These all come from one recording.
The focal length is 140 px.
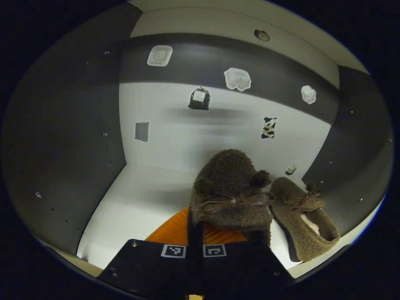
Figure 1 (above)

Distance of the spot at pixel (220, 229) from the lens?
3.6 inches
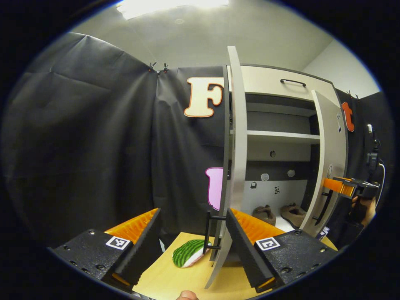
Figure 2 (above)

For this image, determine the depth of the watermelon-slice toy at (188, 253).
20.4 inches
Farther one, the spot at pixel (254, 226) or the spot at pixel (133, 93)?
The spot at pixel (133, 93)
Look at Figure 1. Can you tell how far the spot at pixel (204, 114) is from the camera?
8.5 inches
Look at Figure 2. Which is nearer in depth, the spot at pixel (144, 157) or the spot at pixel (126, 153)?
The spot at pixel (126, 153)
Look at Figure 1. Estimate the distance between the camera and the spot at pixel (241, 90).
7.6 inches
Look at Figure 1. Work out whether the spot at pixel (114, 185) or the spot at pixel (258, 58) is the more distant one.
The spot at pixel (114, 185)
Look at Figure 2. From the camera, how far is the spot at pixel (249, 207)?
25.0 inches
